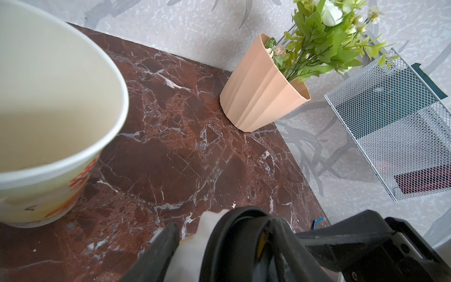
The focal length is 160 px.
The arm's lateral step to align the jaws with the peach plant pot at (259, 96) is 8.1 cm right.
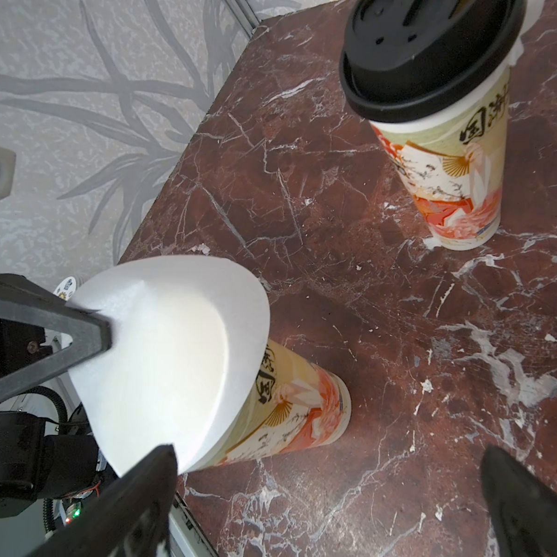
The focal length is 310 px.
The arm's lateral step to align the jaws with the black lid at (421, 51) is 3.9 cm right.
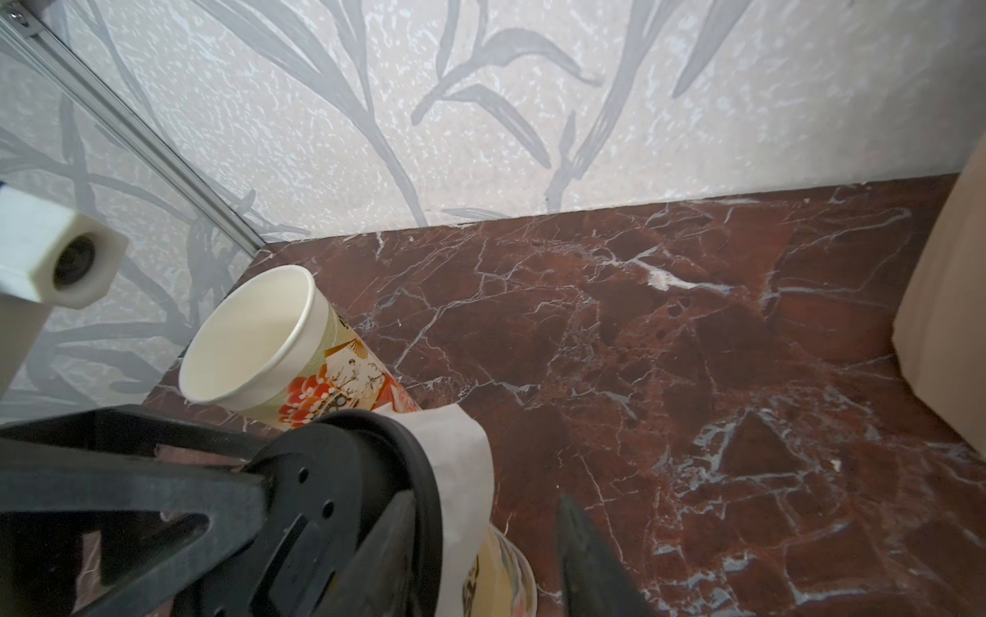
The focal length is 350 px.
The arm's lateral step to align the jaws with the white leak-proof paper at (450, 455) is 1.1 cm left.
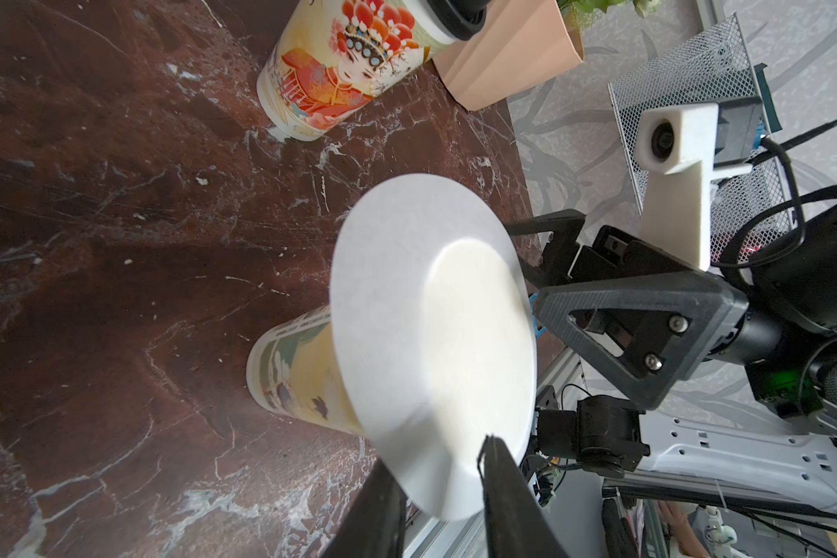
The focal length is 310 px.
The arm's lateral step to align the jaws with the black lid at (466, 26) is 1.3 cm right.
